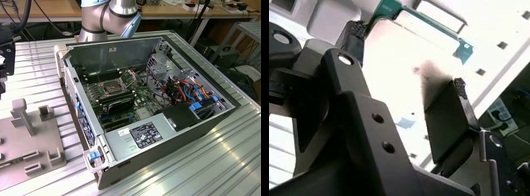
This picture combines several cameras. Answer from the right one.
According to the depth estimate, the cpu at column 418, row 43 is 14.6 cm from the camera.
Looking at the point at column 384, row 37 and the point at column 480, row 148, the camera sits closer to the point at column 480, row 148.
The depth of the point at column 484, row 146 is 12.1 cm.
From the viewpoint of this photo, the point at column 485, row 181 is 10.3 cm away.
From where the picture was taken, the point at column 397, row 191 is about 7.1 cm away.
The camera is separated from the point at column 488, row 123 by 149.2 cm.
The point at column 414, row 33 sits 14.4 cm from the camera.
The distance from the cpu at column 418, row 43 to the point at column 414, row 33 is 0.5 cm.
